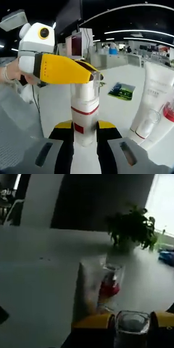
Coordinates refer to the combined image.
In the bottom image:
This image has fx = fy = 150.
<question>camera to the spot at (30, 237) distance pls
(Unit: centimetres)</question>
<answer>about 87.8 centimetres</answer>
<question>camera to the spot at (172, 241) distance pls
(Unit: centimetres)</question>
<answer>about 215.9 centimetres</answer>
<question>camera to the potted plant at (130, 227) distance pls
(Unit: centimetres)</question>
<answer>about 97.5 centimetres</answer>
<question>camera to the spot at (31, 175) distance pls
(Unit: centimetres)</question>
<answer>about 235.2 centimetres</answer>
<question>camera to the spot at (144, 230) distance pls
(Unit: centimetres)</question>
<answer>about 96.0 centimetres</answer>
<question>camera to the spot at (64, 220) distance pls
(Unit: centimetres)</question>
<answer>about 363.8 centimetres</answer>
